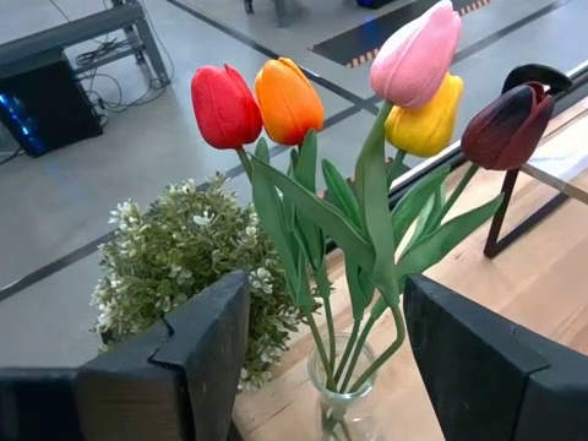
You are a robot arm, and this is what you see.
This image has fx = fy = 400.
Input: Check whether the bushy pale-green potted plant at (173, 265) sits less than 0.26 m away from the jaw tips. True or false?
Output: true
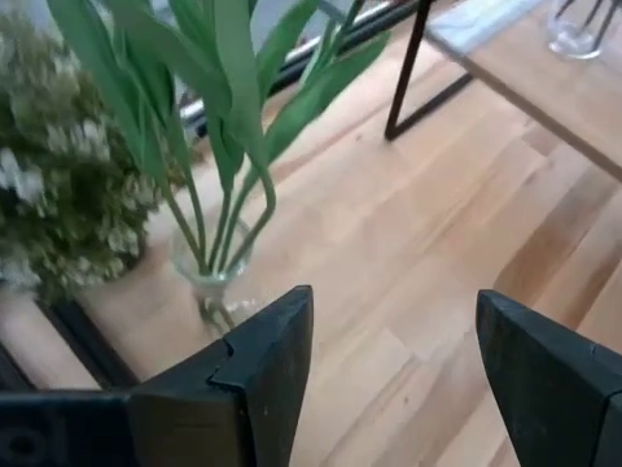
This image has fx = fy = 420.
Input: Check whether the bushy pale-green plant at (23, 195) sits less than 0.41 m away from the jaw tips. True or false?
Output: true
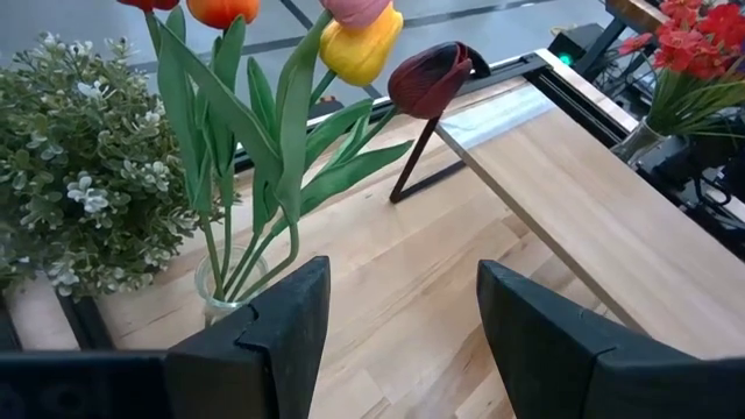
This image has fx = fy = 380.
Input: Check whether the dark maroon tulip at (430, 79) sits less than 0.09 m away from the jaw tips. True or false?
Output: false
